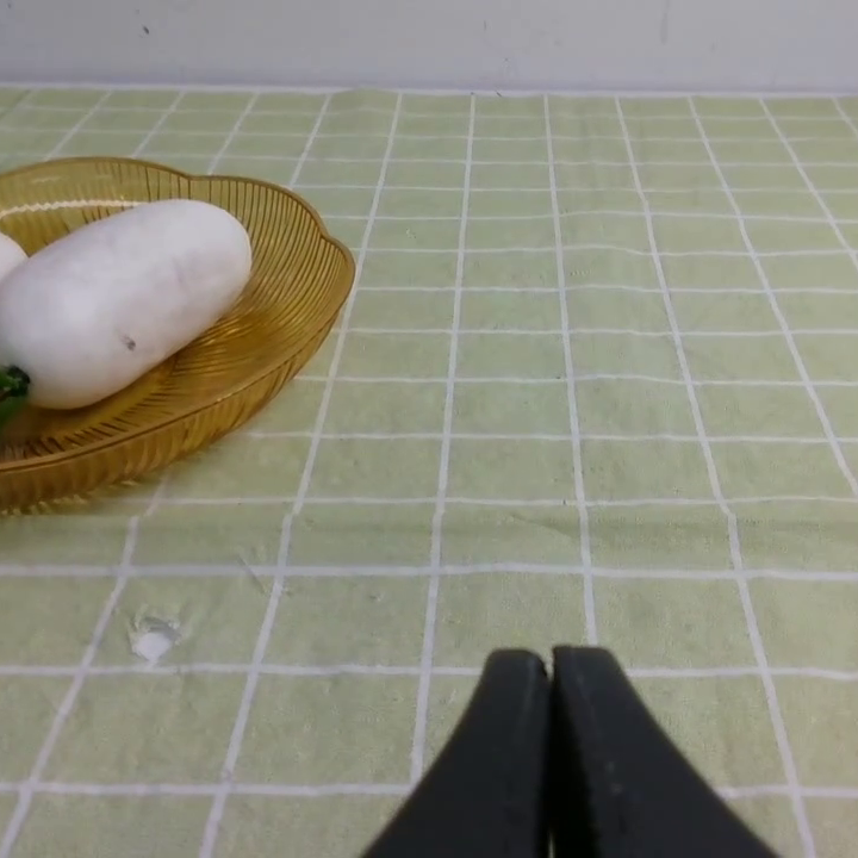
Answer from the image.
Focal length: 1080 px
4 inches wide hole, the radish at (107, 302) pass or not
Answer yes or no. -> yes
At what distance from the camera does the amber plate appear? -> Somewhere near 19.6 inches.
